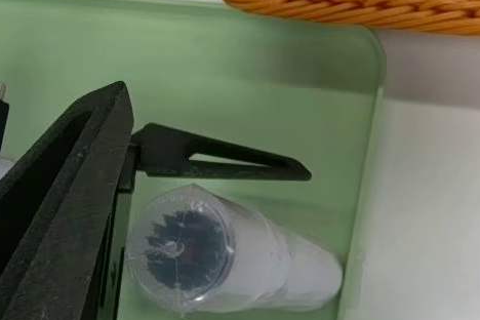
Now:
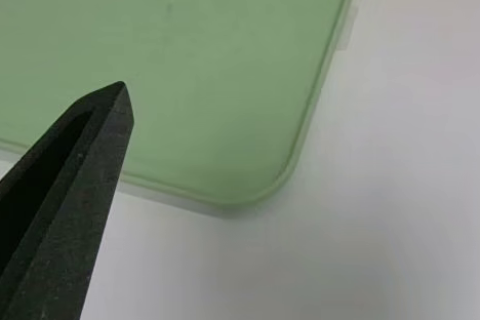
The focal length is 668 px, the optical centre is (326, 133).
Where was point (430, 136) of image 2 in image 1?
out of view
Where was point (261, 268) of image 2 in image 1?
out of view
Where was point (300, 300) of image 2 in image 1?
out of view
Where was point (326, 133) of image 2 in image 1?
out of view
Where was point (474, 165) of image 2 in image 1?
out of view
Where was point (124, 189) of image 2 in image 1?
out of view
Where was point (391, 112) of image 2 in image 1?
out of view
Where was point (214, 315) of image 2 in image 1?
out of view
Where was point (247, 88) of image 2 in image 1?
out of view
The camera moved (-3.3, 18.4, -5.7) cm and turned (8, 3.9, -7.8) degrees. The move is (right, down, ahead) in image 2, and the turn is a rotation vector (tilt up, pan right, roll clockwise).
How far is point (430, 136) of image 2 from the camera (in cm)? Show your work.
Match in image 1: out of view, so can't triangulate
Depth by eye ≈ 35.5 cm
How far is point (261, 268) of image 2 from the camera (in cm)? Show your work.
Match in image 1: out of view, so can't triangulate
Depth by eye ≈ 33.1 cm
